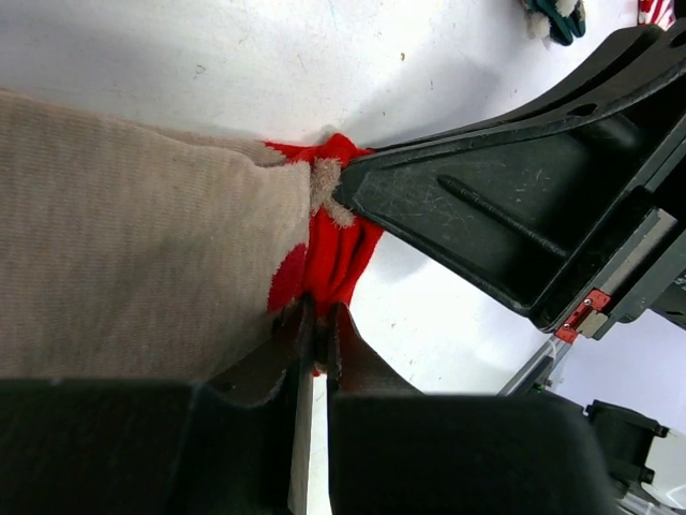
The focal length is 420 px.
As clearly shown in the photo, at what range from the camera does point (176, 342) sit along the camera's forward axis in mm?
113

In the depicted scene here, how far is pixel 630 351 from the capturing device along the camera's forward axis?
2.250ft

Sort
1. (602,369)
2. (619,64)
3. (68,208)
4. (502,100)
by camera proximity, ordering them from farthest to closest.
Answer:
(602,369), (502,100), (619,64), (68,208)

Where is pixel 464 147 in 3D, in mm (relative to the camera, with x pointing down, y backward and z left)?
(-35, -129, -38)

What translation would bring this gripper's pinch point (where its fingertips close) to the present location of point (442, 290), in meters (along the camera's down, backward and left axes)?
(0.000, -0.104, -0.067)

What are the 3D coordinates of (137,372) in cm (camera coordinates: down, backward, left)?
(2.9, -10.7, 5.2)

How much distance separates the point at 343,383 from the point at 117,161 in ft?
0.222

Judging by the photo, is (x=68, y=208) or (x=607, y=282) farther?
(x=607, y=282)

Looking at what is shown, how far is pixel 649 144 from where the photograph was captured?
0.122 meters

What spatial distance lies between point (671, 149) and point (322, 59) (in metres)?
0.107

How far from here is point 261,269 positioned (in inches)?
4.95

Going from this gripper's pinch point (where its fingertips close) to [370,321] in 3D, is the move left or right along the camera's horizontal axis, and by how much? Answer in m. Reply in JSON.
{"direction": "right", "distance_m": 0.020}

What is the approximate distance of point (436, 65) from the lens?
0.181 meters

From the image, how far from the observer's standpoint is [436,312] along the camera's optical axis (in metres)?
0.257

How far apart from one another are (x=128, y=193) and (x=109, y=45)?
0.031 m

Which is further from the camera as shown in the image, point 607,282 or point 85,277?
point 607,282

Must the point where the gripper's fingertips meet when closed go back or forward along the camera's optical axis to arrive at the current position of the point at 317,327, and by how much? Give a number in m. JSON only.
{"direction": "back", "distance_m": 0.036}

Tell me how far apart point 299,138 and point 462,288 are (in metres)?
0.181

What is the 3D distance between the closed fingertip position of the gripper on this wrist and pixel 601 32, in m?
0.362

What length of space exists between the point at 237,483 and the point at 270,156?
9.7 centimetres

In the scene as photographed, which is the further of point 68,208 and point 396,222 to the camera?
point 396,222

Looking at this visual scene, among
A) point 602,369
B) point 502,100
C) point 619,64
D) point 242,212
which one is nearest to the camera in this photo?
point 242,212

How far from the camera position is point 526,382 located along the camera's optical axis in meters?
0.510

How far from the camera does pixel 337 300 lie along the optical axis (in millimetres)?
153

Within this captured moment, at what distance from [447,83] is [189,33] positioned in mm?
128

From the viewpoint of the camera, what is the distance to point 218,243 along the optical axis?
114mm

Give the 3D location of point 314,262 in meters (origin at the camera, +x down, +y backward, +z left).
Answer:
(0.001, -0.143, 0.009)
